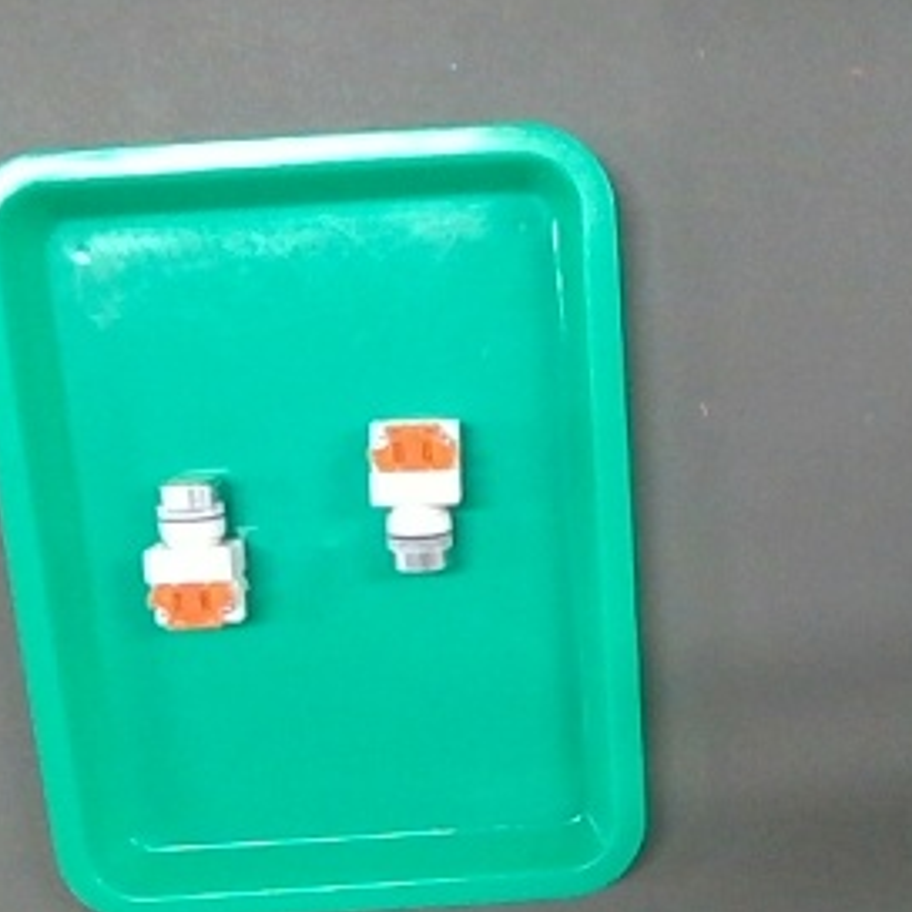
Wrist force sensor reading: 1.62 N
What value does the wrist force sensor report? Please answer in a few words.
1.62 N
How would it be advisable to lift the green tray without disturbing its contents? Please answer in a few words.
Keep it level by the rim
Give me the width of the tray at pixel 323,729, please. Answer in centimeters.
26.6
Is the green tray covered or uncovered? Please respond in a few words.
Uncovered
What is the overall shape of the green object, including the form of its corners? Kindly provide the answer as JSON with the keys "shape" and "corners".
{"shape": "rectangular", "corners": "rounded"}
